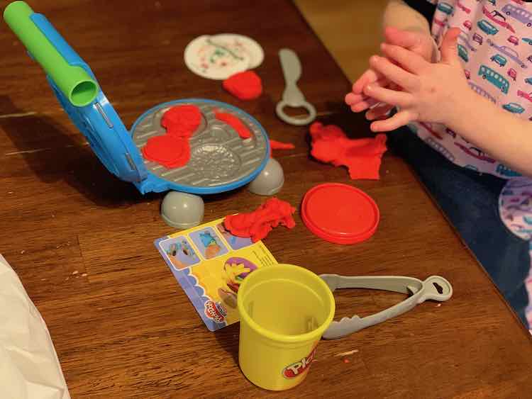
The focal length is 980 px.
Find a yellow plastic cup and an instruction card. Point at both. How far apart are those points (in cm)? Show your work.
Yellow plastic cup: pixel (281, 324), depth: about 71.0 cm
Instruction card: pixel (213, 268), depth: about 75.9 cm
Difference across the image: about 6.4 cm
Depth difference = 75.9 - 71.0 = 4.9 cm
Distance = sqrt(difference across the image^2 + depth difference^2) = sqrt(6.4^2 + 4.9^2) = 8.1 cm
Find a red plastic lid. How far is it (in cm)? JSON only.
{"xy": [340, 213], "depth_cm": 82.2}
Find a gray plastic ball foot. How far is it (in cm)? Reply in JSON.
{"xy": [182, 210], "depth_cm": 78.1}
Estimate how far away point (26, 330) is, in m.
0.661
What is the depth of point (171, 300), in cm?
73.4
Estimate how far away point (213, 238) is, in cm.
78.4
